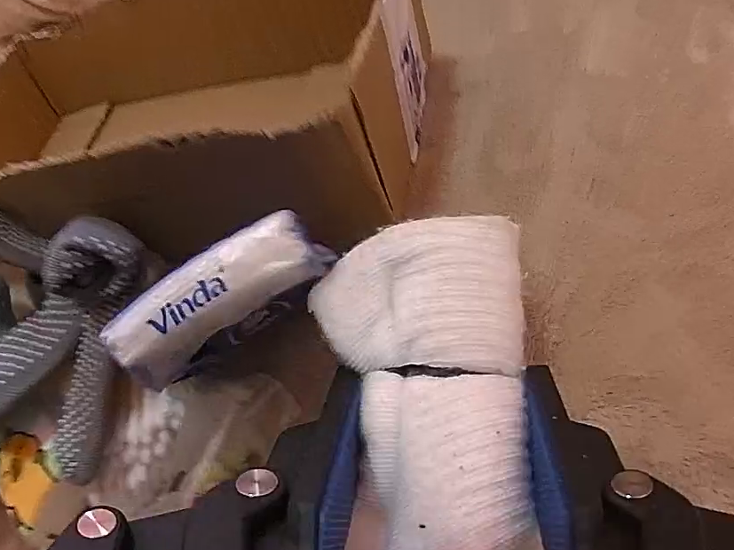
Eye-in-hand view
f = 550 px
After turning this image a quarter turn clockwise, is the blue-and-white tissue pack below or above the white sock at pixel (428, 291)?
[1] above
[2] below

1

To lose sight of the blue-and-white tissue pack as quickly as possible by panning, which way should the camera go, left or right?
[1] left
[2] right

2

